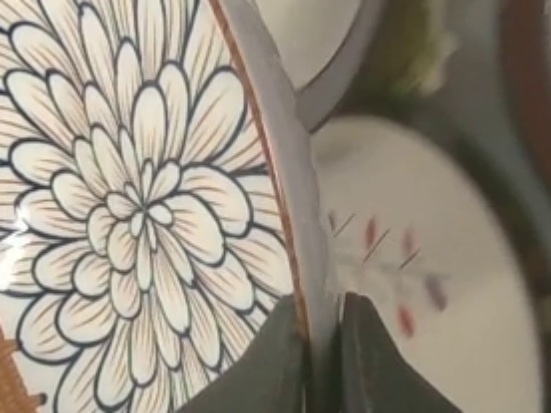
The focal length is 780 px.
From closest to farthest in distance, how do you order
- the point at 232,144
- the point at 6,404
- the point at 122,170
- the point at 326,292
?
the point at 326,292 → the point at 232,144 → the point at 122,170 → the point at 6,404

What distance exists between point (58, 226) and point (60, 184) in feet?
0.047

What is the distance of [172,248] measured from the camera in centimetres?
20.8

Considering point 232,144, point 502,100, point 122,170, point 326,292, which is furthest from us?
point 502,100

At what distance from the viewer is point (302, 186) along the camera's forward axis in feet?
0.416

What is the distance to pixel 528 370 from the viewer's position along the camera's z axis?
26.3 cm

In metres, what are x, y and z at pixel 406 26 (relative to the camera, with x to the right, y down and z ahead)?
(0.053, -0.072, 0.309)

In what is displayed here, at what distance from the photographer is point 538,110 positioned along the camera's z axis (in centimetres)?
28.2

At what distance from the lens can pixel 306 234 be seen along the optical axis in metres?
0.126

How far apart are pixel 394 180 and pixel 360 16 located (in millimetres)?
69

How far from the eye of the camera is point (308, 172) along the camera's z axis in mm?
130

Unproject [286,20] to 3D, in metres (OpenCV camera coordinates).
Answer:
(0.006, -0.091, 0.384)

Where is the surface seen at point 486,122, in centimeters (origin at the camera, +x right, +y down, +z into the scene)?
(8.6, -3.4, 31.2)

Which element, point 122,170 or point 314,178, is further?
point 122,170

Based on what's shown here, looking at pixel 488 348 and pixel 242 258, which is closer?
pixel 242 258

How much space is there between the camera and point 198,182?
192 millimetres

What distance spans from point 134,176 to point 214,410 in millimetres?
138

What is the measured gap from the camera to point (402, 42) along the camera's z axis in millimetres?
313

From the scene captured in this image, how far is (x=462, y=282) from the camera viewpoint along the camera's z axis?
289 millimetres

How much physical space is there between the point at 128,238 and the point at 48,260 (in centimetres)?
4.8

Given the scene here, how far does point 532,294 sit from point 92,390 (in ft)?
0.486

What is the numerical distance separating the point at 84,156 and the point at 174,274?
51 millimetres

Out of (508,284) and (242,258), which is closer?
(242,258)
